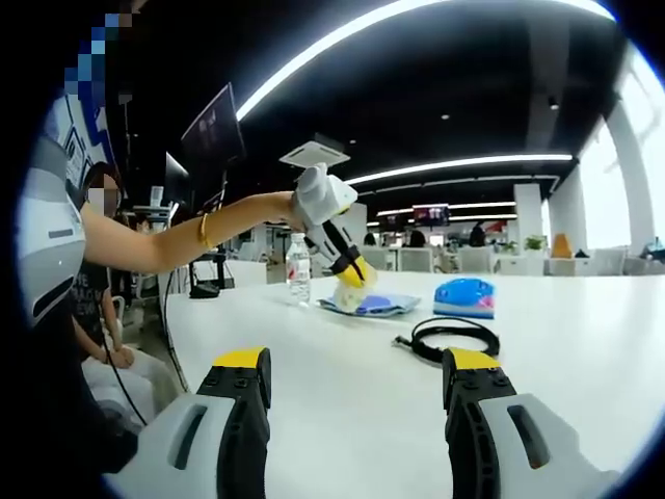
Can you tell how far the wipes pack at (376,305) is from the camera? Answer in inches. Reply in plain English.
Along the camera's viewing axis, the wipes pack at (376,305) is 18.4 in out.
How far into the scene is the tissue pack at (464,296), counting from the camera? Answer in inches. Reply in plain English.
The camera is separated from the tissue pack at (464,296) by 15.9 in.
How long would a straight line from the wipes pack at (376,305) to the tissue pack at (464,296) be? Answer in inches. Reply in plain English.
The real-world distance between the wipes pack at (376,305) and the tissue pack at (464,296) is approximately 7.4 in.
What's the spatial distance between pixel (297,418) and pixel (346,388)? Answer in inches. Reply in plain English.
The real-world distance between pixel (297,418) and pixel (346,388) is approximately 2.5 in.
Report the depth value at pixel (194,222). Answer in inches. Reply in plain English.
The depth of pixel (194,222) is 11.6 in.
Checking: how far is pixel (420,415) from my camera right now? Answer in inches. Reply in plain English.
The depth of pixel (420,415) is 5.6 in.
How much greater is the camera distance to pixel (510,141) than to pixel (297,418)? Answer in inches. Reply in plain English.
The additional distance from the camera to pixel (510,141), beyond pixel (297,418), is 112.1 in.
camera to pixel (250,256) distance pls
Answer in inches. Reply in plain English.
The depth of pixel (250,256) is 107.6 in.
